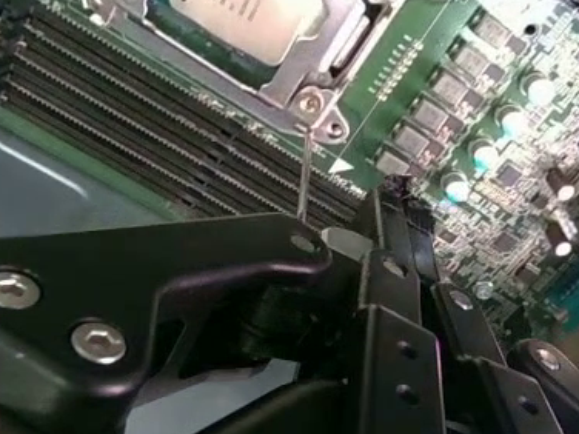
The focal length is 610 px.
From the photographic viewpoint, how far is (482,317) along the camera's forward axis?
11.9cm

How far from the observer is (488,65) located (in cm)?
18.8

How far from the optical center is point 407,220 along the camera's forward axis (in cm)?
14.8

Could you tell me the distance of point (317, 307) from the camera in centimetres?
11.0

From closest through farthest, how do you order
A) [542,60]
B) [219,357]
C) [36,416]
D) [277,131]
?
[36,416]
[219,357]
[542,60]
[277,131]

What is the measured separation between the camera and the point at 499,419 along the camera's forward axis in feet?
0.275

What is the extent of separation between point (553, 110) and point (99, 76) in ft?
0.484

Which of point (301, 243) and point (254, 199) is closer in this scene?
point (301, 243)

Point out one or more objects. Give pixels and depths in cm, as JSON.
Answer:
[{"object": "thin metal lever", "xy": [302, 170], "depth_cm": 21.1}, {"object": "green motherboard", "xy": [516, 31], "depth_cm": 18.4}]

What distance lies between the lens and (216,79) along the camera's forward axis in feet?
0.662

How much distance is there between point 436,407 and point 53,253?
5.5 centimetres

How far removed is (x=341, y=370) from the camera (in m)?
0.093

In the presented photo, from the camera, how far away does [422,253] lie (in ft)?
0.448

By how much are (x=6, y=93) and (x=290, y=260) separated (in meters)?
0.147

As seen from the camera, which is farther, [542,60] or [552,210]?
[552,210]

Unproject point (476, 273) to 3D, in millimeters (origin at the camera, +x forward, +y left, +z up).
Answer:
(225, -71, -21)

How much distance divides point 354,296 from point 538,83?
0.367 feet

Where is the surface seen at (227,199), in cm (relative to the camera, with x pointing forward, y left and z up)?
(22.2, 2.2, 0.6)
